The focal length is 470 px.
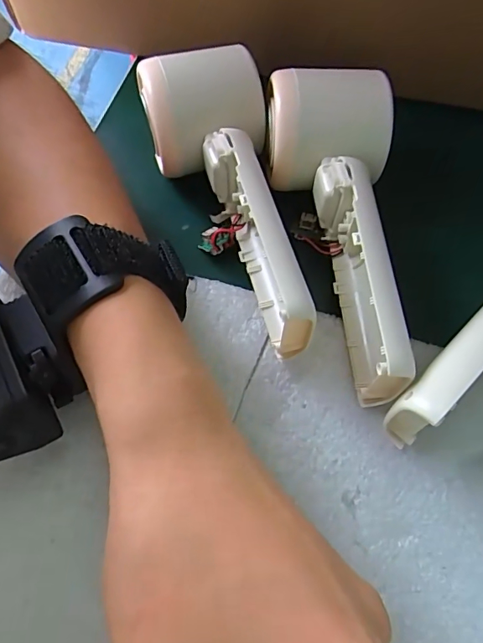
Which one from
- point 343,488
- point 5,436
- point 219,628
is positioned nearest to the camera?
point 219,628

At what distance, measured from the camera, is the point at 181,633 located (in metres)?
0.11

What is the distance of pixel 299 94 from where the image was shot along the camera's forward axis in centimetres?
22.4

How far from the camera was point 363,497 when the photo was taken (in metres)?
0.18

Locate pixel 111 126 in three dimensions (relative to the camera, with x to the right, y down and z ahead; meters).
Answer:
(-0.075, -0.112, 0.269)

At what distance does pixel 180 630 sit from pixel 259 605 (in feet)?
0.06

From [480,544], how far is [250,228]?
6.48 inches

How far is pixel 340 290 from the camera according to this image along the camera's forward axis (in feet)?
0.72

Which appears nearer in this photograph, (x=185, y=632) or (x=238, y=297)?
(x=185, y=632)

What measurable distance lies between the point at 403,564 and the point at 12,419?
0.496 ft

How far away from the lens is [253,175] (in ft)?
0.65

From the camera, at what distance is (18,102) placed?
0.20 metres

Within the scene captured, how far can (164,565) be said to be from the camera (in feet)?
0.38

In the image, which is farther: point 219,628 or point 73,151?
point 73,151

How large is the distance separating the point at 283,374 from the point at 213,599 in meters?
0.10

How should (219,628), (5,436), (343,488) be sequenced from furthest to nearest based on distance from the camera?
(343,488), (5,436), (219,628)

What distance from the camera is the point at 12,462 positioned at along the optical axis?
7.55 inches

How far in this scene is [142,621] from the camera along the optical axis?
0.372 feet

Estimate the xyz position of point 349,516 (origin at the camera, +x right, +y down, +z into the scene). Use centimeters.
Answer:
(4.2, 7.6, 18.3)

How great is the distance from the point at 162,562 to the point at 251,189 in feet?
0.46

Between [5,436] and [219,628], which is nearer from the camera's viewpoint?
[219,628]

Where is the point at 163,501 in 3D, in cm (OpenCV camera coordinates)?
(-2.0, 4.6, 12.1)
